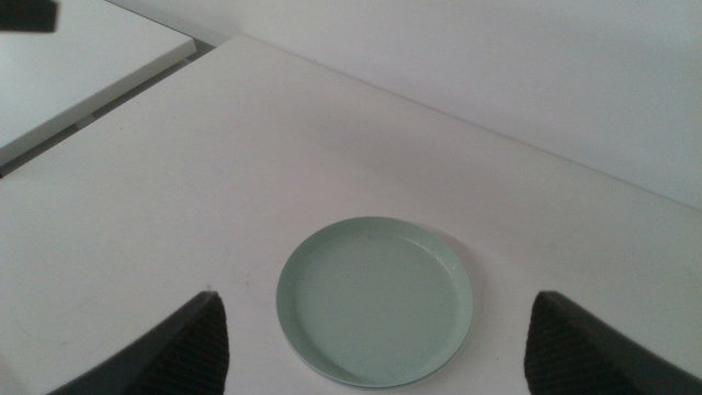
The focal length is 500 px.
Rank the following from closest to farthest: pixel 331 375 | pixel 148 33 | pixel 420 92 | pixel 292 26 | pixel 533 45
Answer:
1. pixel 331 375
2. pixel 533 45
3. pixel 420 92
4. pixel 292 26
5. pixel 148 33

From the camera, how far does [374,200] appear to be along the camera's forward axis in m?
0.585

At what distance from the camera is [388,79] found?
72.9 cm

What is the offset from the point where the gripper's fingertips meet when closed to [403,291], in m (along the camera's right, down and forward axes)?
(0.045, 0.063, 0.376)

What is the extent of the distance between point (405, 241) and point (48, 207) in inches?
16.68

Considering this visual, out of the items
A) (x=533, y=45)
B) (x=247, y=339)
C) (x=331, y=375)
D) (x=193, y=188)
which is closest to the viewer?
(x=331, y=375)

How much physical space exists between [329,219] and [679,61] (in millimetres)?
383

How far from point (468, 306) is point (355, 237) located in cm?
14.1

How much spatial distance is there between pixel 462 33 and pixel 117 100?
0.543 m

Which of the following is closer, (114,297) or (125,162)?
(114,297)

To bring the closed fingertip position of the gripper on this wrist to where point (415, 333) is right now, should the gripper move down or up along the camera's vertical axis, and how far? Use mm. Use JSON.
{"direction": "down", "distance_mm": 96}

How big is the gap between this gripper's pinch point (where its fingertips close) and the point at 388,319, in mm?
367

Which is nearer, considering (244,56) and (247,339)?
(247,339)

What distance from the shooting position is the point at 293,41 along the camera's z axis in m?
0.807

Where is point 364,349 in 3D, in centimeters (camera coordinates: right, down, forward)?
(1.2, 14.0, 45.4)

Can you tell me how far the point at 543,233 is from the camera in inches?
21.45

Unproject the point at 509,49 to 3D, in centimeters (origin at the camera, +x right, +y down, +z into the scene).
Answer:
(18.4, -17.0, 57.9)

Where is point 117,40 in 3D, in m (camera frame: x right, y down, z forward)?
(-0.398, -0.267, 0.851)

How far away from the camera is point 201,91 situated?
0.743m

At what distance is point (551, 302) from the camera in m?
0.108

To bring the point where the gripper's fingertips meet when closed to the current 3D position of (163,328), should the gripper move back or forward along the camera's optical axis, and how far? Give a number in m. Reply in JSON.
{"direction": "back", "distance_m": 0.023}

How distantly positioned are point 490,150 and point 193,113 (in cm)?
41.3

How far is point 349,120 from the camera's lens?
2.259ft

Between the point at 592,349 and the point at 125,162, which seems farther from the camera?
the point at 125,162

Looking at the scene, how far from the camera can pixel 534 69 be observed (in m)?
0.575

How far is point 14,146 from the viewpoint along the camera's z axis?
68.5 centimetres

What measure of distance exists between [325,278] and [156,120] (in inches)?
14.35
